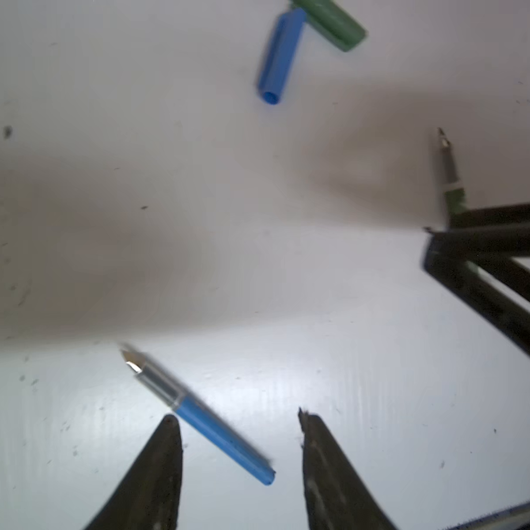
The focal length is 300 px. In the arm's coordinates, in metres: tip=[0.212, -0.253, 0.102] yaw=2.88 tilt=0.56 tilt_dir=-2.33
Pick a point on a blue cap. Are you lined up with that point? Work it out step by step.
Blue cap: at (289, 24)
Where the gripper would land: (197, 355)
Offset right in the image ≈ 0.056 m
Offset up in the image ≈ 0.195 m
Image right, in the arm's axes = (cos(yaw), sin(yaw)) = (cos(2.88), sin(2.88)) = (-0.966, 0.259)
Image up, in the arm's axes = (-sin(yaw), cos(yaw)) = (-0.259, -0.966)
Move = offset right * image right + offset up * image up = 0.056 * (-0.966, 0.259) + 0.195 * (-0.259, -0.966) = (-0.105, -0.174) m
Target = tip + move = (0.212, -0.253) + (-0.105, -0.174) = (0.107, -0.427) m
Length of the move = sqrt((-0.105)^2 + (-0.174)^2) = 0.203 m
Lined up (within 0.02 m)? 0.203 >= 0.02, so no
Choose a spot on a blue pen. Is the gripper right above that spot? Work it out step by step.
Blue pen: at (172, 392)
Where the gripper would land: (197, 355)
Offset right in the image ≈ -0.015 m
Offset up in the image ≈ -0.021 m
Image right, in the arm's axes = (cos(yaw), sin(yaw)) = (cos(2.88), sin(2.88)) = (-0.966, 0.259)
Image up, in the arm's axes = (-sin(yaw), cos(yaw)) = (-0.259, -0.966)
Move = offset right * image right + offset up * image up = -0.015 * (-0.966, 0.259) + (-0.021) * (-0.259, -0.966) = (0.020, 0.016) m
Target = tip + move = (0.212, -0.253) + (0.020, 0.016) = (0.232, -0.237) m
Length of the move = sqrt(0.020^2 + 0.016^2) = 0.026 m
Lined up (within 0.02 m)? 0.026 >= 0.02, so no
